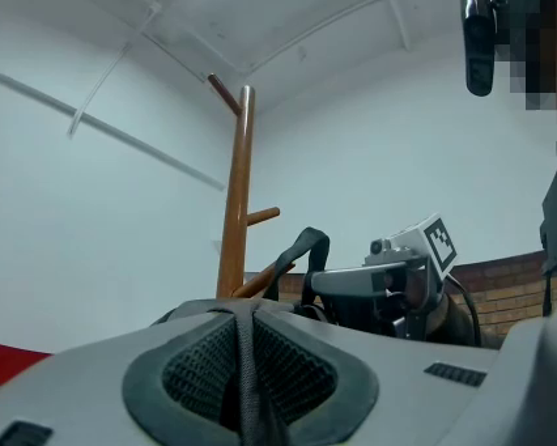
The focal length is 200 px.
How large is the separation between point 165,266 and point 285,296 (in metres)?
0.898

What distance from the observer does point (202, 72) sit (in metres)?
1.526

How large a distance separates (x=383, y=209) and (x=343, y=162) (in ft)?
1.417

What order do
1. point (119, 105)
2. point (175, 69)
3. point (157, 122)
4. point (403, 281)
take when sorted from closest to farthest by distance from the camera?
point (403, 281) → point (119, 105) → point (157, 122) → point (175, 69)

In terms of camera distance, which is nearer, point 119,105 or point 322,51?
point 119,105

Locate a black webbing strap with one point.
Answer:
(251,387)

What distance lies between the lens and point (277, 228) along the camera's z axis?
150.8 centimetres

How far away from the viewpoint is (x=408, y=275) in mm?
202

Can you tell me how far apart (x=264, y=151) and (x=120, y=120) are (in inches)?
48.87

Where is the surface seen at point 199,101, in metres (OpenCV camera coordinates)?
(-0.687, -1.114, 1.524)

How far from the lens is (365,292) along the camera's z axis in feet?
0.626

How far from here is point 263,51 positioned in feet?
4.924

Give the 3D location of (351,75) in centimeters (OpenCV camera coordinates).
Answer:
(66.3, -124.6, 144.6)

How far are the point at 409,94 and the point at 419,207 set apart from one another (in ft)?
2.663

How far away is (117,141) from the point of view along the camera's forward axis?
96.9 cm

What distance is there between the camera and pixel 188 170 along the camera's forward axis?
142.1 cm

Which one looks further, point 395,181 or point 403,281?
point 395,181

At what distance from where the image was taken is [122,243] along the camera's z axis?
3.184ft
